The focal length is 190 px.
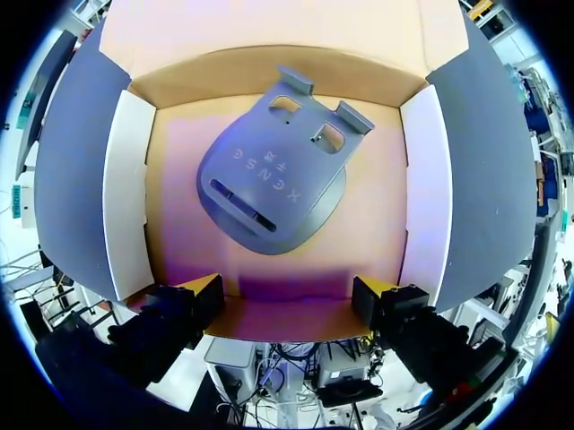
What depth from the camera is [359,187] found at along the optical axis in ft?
0.354

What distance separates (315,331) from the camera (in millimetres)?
84

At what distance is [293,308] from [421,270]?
0.267ft

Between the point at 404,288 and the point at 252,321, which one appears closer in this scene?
the point at 404,288

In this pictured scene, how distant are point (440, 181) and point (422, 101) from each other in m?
0.050

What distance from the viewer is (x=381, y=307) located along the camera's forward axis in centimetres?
6.7

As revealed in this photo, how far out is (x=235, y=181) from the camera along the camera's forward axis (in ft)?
0.283

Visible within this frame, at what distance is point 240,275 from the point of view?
0.364ft

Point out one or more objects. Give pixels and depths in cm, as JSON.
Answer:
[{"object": "box", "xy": [126, 192], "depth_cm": 9.3}]

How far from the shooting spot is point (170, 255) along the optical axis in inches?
4.33

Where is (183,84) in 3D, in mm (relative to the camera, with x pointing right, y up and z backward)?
(-66, 79, -86)

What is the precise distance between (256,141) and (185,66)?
66 millimetres

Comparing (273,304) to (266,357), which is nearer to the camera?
(273,304)

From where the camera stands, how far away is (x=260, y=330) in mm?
86

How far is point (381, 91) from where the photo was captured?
93 millimetres

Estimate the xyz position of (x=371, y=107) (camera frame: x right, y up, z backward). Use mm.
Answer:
(56, 69, -105)

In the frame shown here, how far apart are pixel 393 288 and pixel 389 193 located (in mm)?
59

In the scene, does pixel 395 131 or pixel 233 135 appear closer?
pixel 233 135
